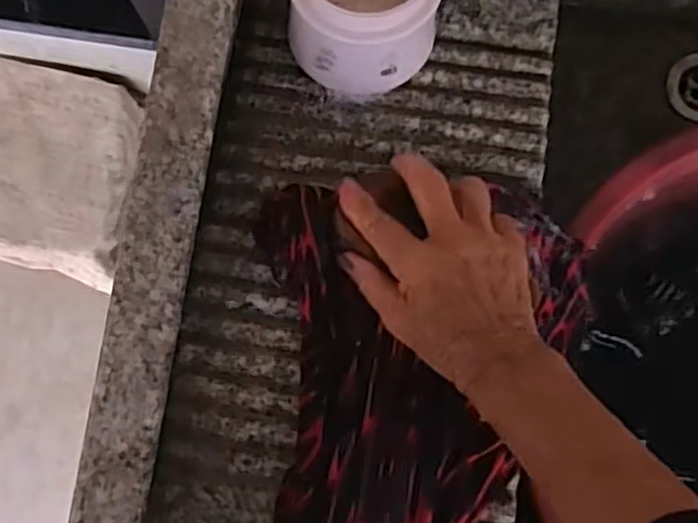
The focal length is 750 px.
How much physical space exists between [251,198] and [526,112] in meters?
0.194

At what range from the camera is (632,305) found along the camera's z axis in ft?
1.745

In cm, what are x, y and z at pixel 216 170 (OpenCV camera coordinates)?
(-8.9, -6.0, 48.8)

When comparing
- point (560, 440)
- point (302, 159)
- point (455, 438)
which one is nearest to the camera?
point (560, 440)

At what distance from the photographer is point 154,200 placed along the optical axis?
41.2 cm

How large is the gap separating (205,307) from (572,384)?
221 millimetres

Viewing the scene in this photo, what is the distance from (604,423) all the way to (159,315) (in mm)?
232

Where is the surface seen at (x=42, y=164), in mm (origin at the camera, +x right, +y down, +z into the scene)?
(-463, -146, 1087)

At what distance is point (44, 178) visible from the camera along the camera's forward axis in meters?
1.089

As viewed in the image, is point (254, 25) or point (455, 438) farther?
point (254, 25)

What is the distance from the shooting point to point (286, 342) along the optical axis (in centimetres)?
46.3

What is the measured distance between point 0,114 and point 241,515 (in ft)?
2.853

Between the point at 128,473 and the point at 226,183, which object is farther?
the point at 226,183

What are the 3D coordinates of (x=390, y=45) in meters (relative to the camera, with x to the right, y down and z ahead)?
(0.024, -0.136, 0.472)

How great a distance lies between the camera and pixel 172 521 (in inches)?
16.96

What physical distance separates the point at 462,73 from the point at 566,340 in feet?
0.630

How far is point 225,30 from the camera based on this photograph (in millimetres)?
427

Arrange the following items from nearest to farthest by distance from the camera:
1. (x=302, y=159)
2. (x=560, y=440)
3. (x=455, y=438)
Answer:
1. (x=560, y=440)
2. (x=455, y=438)
3. (x=302, y=159)

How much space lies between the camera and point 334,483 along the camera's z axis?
42.6cm

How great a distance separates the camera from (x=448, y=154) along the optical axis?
50.6 centimetres

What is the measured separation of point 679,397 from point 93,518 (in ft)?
1.269

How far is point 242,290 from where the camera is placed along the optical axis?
0.474 metres
